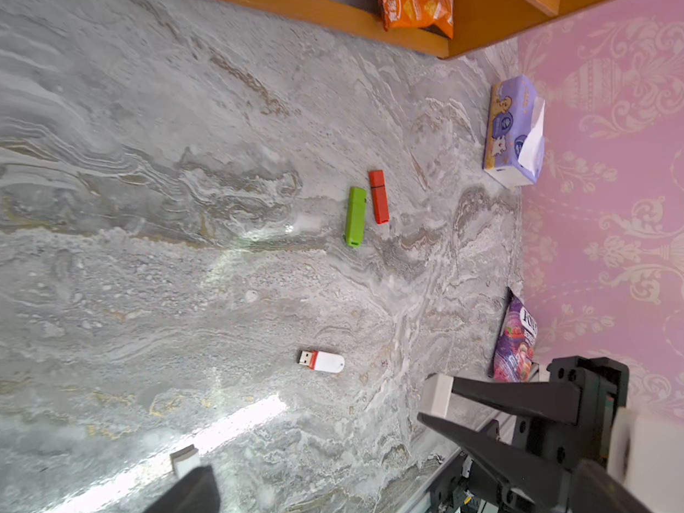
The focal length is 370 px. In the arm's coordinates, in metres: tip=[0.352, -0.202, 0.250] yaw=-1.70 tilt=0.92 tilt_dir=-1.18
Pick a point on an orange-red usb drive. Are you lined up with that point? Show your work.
Orange-red usb drive: pixel (378, 195)
Where the gripper would land if lowered straight down: (134, 337)
Offset right in the image ≈ 0.231 m
Offset up in the image ≈ 0.111 m
Image right, in the arm's axes = (cos(yaw), sin(yaw)) = (cos(-1.70), sin(-1.70)) = (-0.129, -0.992)
Image up, in the arm's axes = (-sin(yaw), cos(yaw)) = (0.992, -0.129)
Move = offset right * image right + offset up * image up = 0.231 * (-0.129, -0.992) + 0.111 * (0.992, -0.129) = (0.080, -0.243) m
Goal = tip + move = (0.352, -0.202) + (0.080, -0.243) = (0.432, -0.445) m
Distance to move = sqrt(0.080^2 + (-0.243)^2) = 0.256 m
Lined up (within 0.02 m)? 0.256 >= 0.02, so no
